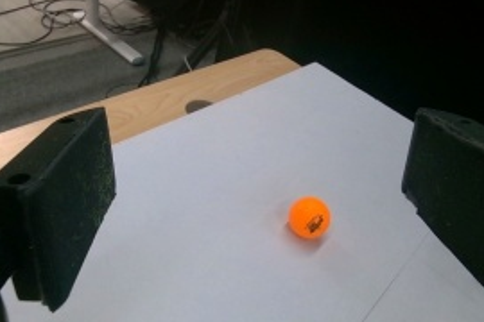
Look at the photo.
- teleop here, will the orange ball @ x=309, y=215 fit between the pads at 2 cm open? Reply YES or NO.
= NO
